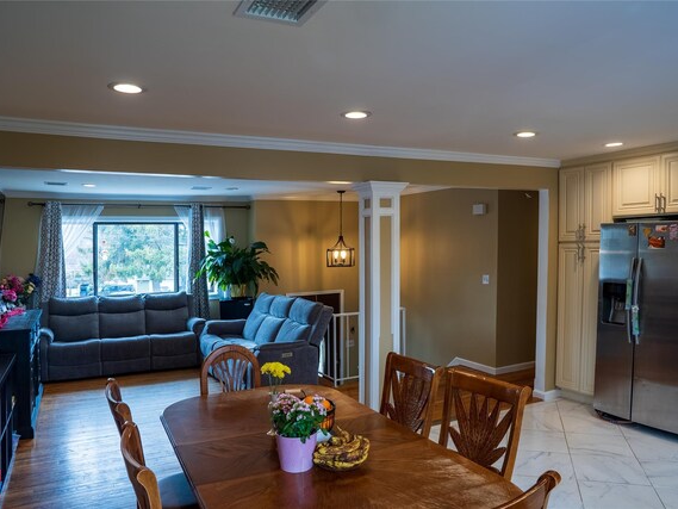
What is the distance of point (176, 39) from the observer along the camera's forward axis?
1977 millimetres

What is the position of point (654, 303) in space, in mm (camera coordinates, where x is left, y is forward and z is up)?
(-2489, 4125, -385)

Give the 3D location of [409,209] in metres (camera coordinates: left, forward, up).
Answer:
(-1.02, 7.71, 0.66)

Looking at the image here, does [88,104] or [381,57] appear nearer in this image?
[381,57]

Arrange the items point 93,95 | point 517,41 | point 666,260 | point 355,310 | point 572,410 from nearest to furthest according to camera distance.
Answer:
1. point 517,41
2. point 93,95
3. point 666,260
4. point 572,410
5. point 355,310

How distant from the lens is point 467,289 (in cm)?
674

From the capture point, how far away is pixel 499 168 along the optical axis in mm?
4825

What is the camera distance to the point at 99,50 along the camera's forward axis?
2088mm

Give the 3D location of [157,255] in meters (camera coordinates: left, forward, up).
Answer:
(2.79, 8.30, -0.02)

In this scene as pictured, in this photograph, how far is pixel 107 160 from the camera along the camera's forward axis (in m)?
3.50

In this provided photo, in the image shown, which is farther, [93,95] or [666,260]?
[666,260]

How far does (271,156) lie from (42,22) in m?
2.18

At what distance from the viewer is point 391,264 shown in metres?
4.47

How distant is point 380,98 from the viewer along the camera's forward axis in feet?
9.09

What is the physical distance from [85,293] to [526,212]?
623 centimetres

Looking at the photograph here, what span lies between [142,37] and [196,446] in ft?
5.18

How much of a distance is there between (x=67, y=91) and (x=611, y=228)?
408 cm

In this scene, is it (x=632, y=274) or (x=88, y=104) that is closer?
(x=88, y=104)

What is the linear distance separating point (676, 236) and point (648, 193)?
1.63 ft

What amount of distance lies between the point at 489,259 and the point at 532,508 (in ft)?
17.7

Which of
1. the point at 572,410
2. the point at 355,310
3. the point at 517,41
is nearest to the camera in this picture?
the point at 517,41

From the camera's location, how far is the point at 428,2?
5.45ft

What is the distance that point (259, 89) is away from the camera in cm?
263
